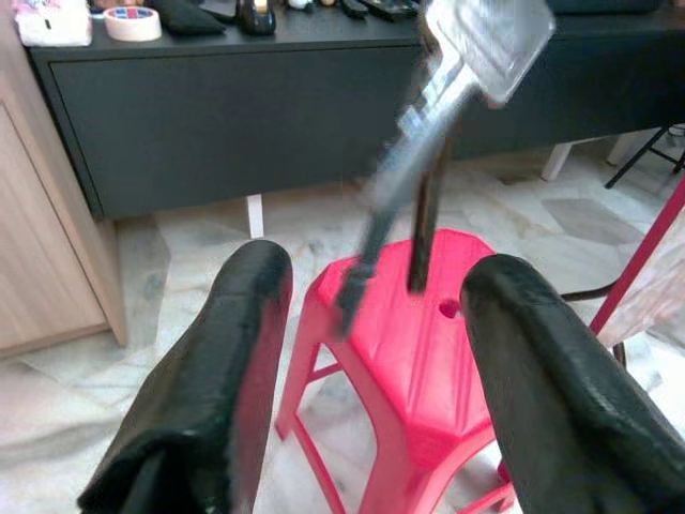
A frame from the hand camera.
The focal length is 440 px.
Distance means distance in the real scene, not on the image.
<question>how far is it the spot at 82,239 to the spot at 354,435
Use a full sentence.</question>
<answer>The actual distance between the spot at 82,239 and the spot at 354,435 is close to 0.625m.</answer>
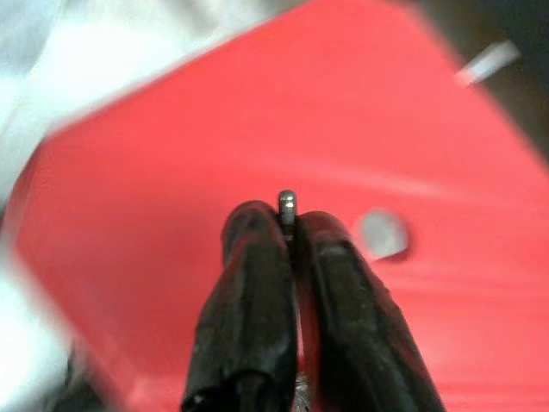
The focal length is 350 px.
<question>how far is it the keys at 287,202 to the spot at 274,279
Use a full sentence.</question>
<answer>The actual distance between the keys at 287,202 and the spot at 274,279 is close to 0.035m.</answer>
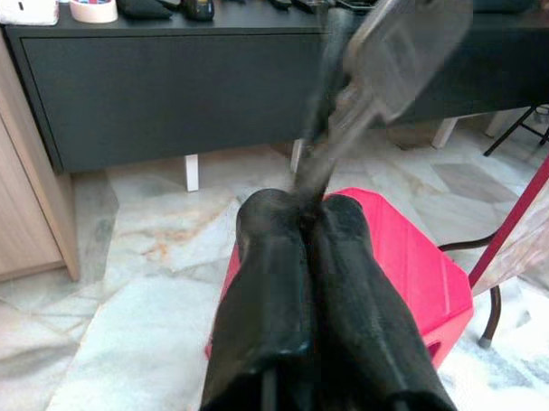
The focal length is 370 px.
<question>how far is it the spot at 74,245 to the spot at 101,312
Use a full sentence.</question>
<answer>The actual distance between the spot at 74,245 and the spot at 101,312 is close to 0.209m.</answer>
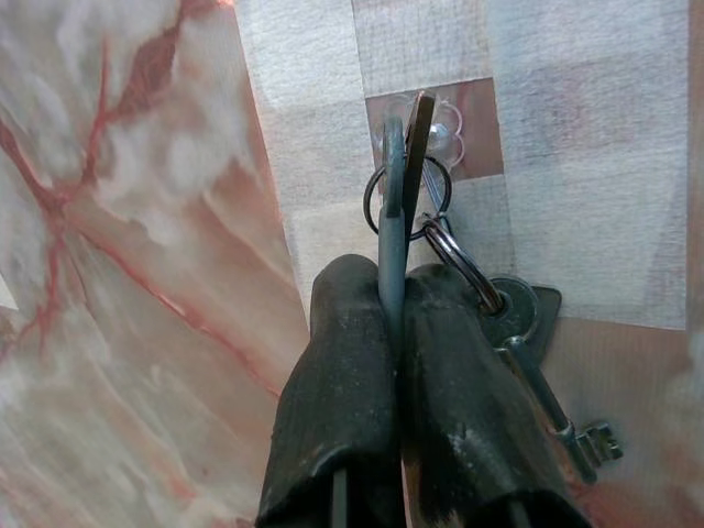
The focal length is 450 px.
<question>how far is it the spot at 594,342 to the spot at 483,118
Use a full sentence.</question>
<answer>The actual distance between the spot at 594,342 and the spot at 483,118 is close to 0.060m.</answer>
